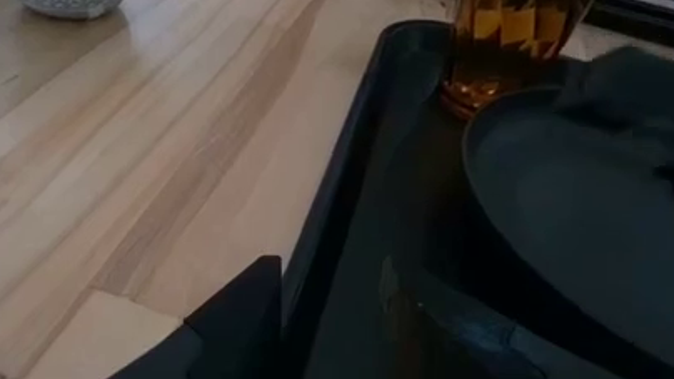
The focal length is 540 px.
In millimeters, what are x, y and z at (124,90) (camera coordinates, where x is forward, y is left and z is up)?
(359, 146, 68)

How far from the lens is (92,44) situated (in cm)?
39.5

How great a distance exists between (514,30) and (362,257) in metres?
0.192

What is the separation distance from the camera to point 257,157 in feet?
1.103

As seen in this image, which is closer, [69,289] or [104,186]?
[69,289]

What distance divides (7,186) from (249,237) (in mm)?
133

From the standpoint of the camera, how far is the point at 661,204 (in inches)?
14.79

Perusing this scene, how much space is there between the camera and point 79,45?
0.389 m

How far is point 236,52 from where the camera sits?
16.92 inches

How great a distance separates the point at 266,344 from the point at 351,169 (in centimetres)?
24.0

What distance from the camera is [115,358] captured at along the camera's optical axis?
218 mm

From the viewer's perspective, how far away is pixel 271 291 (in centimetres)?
8.7

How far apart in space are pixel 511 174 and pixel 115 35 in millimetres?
312

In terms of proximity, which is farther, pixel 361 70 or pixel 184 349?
pixel 361 70

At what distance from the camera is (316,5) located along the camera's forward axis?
530 mm

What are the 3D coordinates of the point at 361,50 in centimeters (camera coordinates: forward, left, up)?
(47.6, -2.0, 12.1)

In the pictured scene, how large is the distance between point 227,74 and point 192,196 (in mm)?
138

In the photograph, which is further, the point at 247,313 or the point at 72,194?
the point at 72,194

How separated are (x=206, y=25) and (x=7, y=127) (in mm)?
199

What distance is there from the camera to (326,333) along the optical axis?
0.812 feet

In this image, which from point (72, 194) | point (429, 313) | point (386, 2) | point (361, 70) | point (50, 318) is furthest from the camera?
point (386, 2)

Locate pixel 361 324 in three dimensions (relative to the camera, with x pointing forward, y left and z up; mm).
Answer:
(256, -11, -64)

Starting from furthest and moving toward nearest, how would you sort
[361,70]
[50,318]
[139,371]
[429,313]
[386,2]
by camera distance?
[386,2], [361,70], [50,318], [429,313], [139,371]
